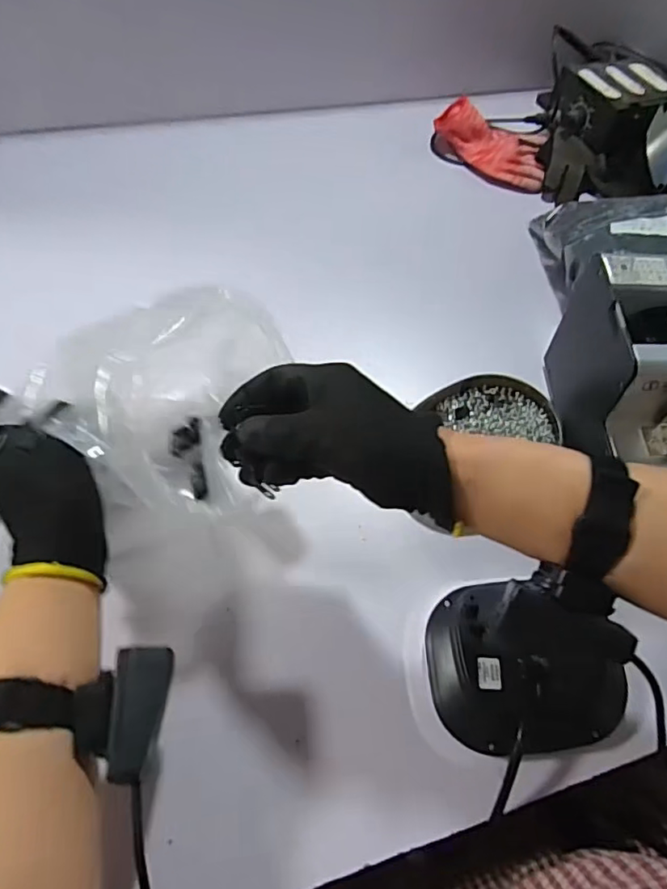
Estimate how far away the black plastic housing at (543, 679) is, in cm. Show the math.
Edge pixels: (424, 647), (635, 647)
Actual size: about 15.3 cm
Size in pixels = 635 - 424 = 211 px
Focal length: about 570 px
Depth = focal length * actual size / size in pixels = 570 * 15.3 / 211 = 41.3 cm
